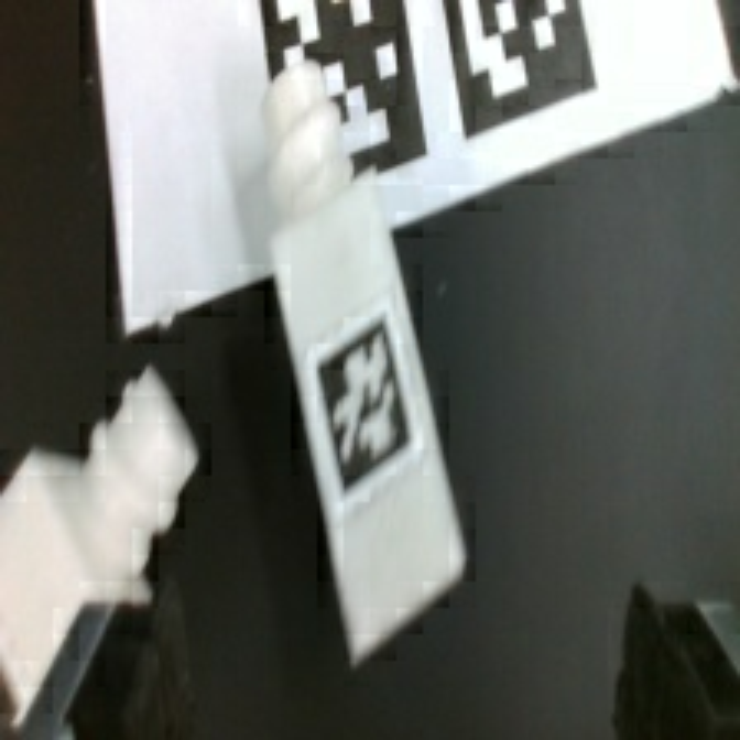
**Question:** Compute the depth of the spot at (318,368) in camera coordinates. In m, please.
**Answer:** Around 0.134m.

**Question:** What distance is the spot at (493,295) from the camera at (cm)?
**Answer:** Around 16.9cm.

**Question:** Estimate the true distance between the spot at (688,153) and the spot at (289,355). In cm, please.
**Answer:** Around 14.0cm.

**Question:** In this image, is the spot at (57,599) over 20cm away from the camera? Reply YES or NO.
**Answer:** NO.

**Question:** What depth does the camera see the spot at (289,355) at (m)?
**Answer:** Around 0.163m.

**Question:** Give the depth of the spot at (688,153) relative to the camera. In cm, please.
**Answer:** Around 17.9cm.

